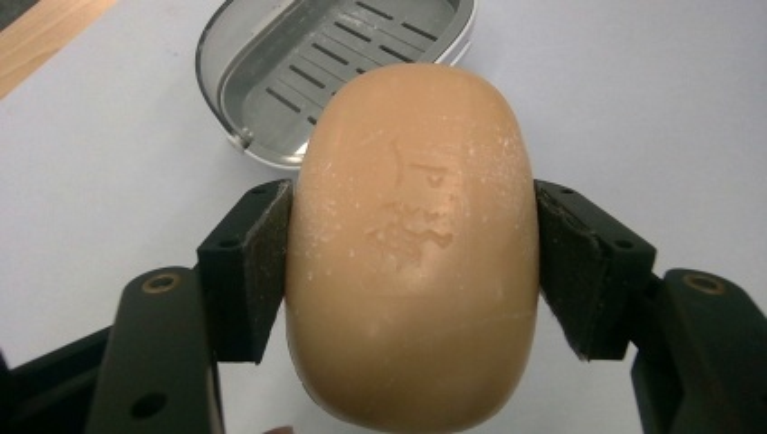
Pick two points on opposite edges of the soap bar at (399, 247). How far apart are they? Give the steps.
Physical size ~ 5.5 cm
Endpoints: (288, 247), (536, 247)
Apparent size = 536 - 288 = 248 px
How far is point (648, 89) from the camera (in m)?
0.220
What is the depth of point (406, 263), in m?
0.074
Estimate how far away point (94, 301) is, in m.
0.195
